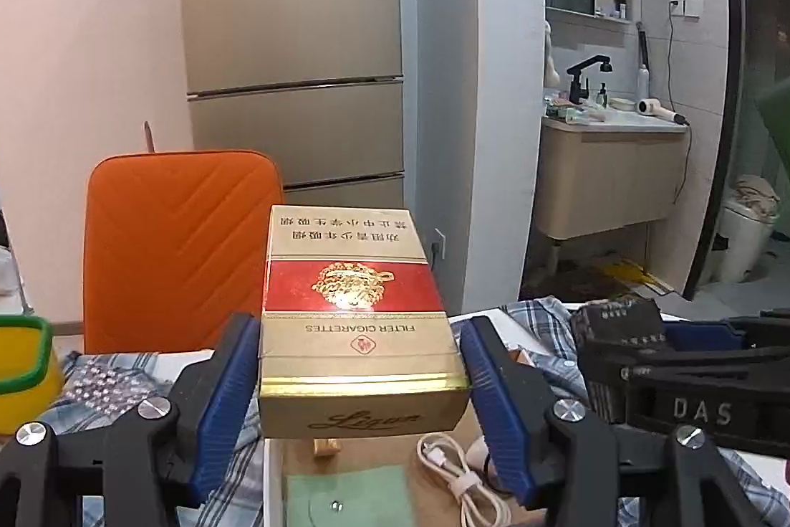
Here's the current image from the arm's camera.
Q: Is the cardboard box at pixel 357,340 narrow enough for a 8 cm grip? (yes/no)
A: yes
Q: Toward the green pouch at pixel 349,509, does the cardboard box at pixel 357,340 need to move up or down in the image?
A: down
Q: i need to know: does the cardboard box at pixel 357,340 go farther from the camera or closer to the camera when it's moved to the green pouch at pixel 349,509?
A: farther
